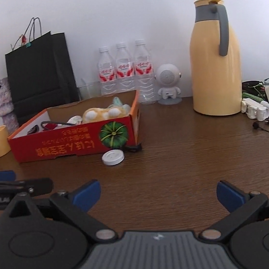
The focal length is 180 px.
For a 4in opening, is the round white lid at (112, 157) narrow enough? Yes.
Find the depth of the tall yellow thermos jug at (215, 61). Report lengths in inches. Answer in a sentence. Looking through the camera, the tall yellow thermos jug at (215, 61) is about 15.3in away.
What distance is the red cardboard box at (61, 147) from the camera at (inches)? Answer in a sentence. In this image, the depth of the red cardboard box at (61, 147) is roughly 13.4in.
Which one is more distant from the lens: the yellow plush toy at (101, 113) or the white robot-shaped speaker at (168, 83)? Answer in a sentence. Of the yellow plush toy at (101, 113) and the white robot-shaped speaker at (168, 83), the more remote from the camera is the white robot-shaped speaker.
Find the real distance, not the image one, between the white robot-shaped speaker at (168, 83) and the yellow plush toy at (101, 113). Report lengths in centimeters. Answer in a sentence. The distance from the white robot-shaped speaker at (168, 83) to the yellow plush toy at (101, 113) is 28.0cm.
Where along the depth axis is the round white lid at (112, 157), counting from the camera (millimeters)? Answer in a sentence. The estimated depth of the round white lid at (112, 157) from the camera is 319mm.
